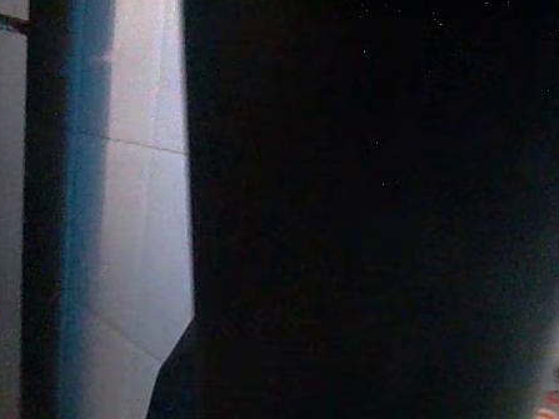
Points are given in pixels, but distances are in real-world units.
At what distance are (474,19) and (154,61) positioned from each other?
0.48m

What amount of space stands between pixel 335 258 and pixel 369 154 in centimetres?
1.2

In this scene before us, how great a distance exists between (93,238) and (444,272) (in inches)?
24.29

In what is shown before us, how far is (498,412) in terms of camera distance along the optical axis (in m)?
0.06

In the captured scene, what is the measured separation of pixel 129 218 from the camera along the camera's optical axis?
1.855 feet

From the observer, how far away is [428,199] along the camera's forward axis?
0.06 metres

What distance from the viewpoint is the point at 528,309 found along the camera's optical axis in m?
0.06

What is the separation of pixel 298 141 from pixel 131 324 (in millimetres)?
561

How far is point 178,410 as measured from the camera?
70 millimetres

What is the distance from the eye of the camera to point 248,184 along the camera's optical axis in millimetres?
59

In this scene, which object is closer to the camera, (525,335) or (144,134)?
(525,335)

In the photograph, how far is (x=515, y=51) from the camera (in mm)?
56

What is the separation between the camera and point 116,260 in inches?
23.13

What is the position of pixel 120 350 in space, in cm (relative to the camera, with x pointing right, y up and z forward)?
(-19.0, -17.0, 59.5)

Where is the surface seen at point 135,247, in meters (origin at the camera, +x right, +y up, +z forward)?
(-0.159, -0.042, 0.558)

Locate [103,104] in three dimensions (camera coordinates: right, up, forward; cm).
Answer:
(-19.4, 11.5, 56.1)

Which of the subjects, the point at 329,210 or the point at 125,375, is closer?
the point at 329,210

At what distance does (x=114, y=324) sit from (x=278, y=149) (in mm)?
596

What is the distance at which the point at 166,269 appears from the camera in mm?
517

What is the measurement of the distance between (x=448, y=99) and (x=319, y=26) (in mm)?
16

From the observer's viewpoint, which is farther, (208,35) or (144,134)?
(144,134)
